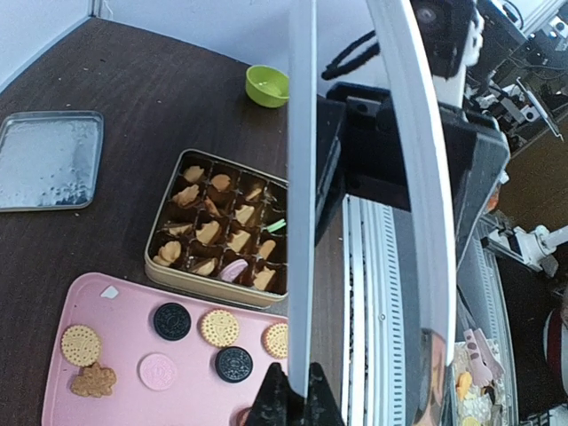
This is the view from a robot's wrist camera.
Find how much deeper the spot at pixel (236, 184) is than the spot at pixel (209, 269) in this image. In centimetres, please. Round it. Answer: 8
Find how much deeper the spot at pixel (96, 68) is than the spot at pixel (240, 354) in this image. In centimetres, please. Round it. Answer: 12
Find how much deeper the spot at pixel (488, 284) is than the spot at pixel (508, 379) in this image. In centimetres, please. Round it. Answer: 13
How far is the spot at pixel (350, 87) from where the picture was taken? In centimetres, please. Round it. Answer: 16
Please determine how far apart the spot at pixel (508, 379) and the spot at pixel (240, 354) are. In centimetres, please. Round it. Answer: 69
